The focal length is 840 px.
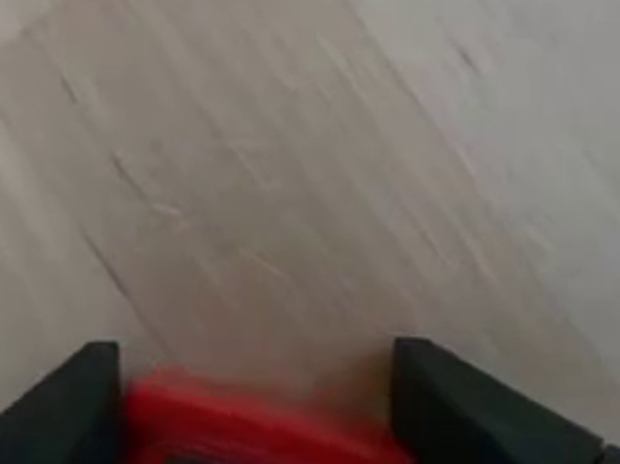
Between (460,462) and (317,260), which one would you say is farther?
(317,260)

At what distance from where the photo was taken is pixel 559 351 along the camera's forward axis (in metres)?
0.109

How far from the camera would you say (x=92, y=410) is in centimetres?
8.1

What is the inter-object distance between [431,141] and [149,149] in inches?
1.38

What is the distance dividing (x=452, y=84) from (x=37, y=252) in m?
0.056

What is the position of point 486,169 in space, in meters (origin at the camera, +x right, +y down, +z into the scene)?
(0.021, -0.008, 0.108)

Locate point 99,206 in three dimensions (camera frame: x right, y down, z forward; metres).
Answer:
(-0.027, -0.003, 0.104)

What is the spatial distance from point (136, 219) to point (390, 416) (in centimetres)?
4.0

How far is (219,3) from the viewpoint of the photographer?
0.104m

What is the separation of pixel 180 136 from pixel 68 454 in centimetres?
4.6

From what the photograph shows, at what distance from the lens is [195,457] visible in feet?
0.299

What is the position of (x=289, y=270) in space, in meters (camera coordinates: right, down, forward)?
(-0.003, 0.005, 0.106)

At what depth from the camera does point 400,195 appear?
0.107m

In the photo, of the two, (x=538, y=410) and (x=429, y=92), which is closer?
(x=538, y=410)

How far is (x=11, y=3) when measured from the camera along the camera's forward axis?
0.335ft

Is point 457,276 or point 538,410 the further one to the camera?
point 457,276

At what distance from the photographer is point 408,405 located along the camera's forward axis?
9.8 centimetres

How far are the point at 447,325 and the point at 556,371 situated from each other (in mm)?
15

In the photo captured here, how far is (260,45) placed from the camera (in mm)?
105

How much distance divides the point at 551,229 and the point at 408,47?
0.093ft

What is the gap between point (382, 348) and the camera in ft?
0.351
